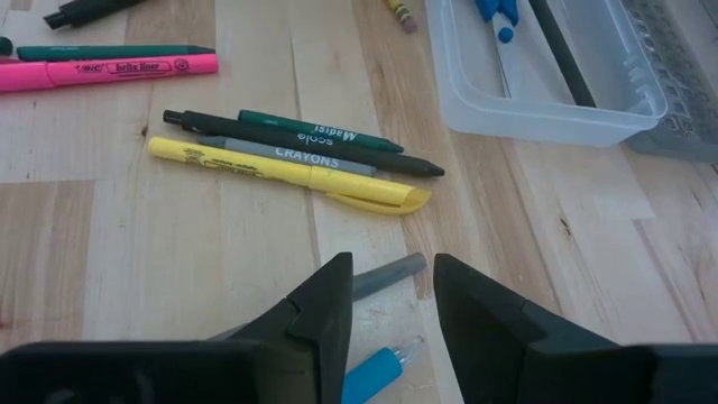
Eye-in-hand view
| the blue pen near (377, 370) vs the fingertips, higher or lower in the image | lower |
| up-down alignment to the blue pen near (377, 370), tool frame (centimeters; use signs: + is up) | -6.0 |
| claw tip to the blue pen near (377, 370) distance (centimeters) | 6.3 |
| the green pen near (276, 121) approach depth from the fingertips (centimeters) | 9.4 |
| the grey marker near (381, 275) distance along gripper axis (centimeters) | 5.3 |
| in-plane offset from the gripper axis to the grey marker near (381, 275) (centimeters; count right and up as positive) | -0.1, -3.6 |
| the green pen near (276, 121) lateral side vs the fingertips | left |
